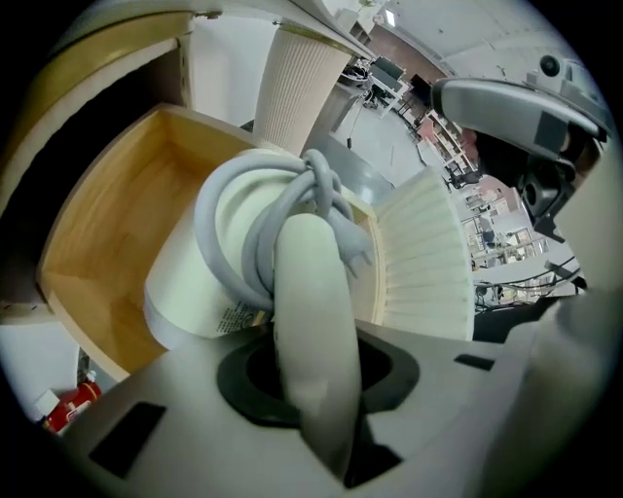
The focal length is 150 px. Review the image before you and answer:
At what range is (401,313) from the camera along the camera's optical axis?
0.11 meters

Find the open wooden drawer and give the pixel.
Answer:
(97,232)

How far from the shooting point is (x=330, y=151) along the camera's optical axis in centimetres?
107.0

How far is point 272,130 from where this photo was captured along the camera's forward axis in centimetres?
51.8

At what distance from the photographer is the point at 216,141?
4.42 inches

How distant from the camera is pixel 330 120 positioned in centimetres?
107.9

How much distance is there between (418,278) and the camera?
0.338 ft

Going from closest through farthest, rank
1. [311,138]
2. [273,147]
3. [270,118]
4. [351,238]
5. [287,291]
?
[287,291] → [351,238] → [273,147] → [270,118] → [311,138]

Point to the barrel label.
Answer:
(234, 315)

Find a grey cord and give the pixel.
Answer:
(293,190)

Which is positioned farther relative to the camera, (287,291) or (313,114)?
(313,114)

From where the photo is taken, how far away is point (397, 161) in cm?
203.5

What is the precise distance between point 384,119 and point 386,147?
146.1cm

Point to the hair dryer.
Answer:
(184, 282)

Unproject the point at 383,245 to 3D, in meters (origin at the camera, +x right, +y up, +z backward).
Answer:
(0.073, 0.002, -0.141)

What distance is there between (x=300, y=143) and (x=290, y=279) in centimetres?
76.9

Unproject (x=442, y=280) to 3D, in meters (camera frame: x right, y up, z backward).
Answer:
(0.095, -0.024, -0.084)

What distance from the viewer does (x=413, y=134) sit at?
10.147 feet

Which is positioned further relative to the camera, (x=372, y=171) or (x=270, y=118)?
(x=372, y=171)

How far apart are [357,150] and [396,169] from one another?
77.7 centimetres

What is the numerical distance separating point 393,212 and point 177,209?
10.39 inches
